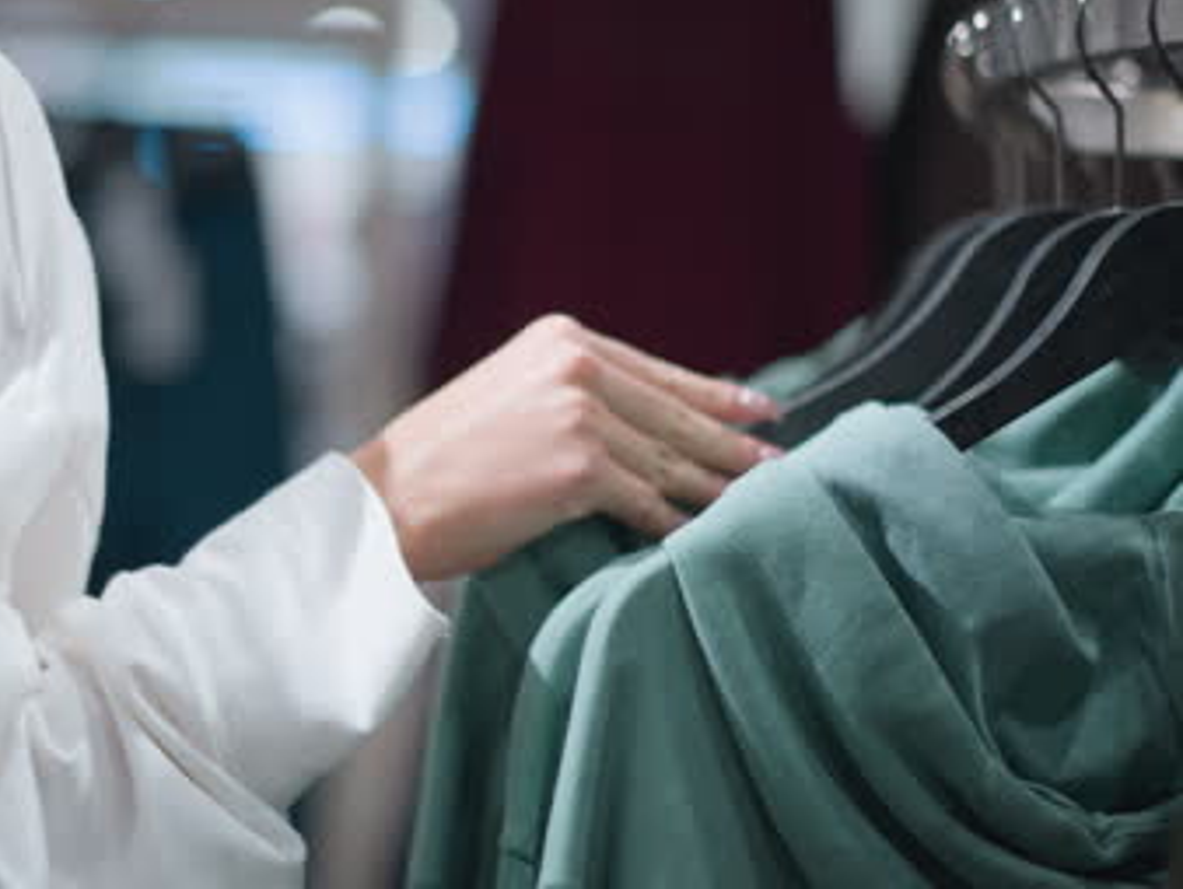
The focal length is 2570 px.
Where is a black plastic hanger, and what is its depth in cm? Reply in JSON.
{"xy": [925, 327], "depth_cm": 114.8}
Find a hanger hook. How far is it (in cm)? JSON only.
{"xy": [1034, 78], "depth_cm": 113.4}
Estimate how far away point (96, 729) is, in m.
1.001
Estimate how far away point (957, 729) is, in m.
0.967
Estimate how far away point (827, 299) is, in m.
1.704
